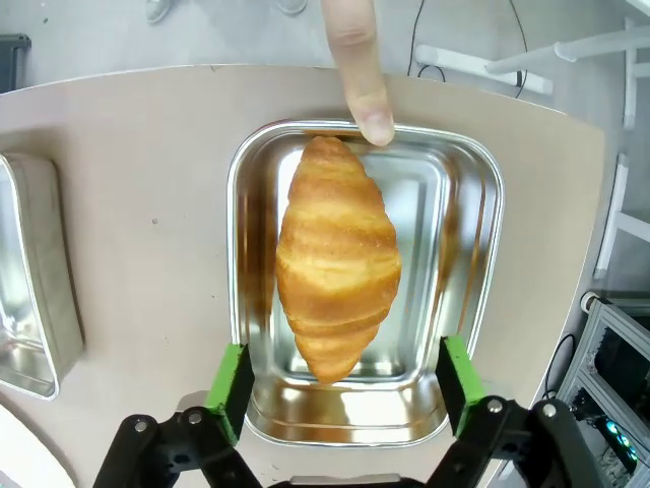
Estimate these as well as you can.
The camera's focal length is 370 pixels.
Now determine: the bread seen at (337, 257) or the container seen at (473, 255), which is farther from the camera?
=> That's the container.
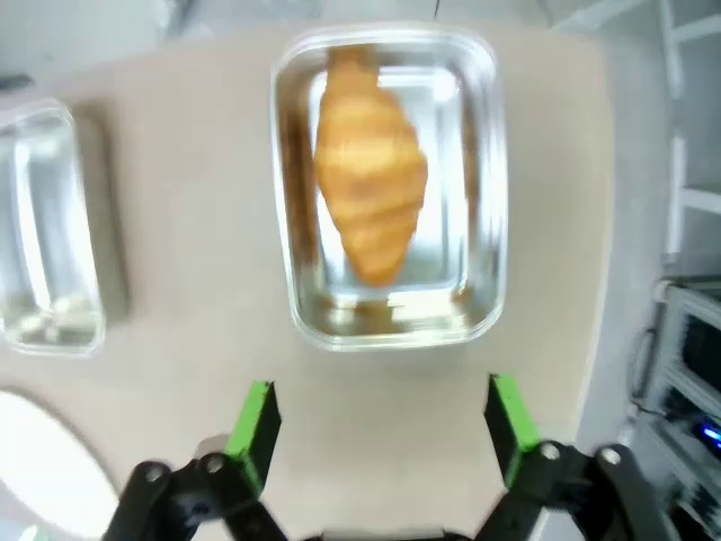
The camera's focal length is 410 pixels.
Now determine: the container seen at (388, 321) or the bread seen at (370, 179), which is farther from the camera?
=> That's the container.
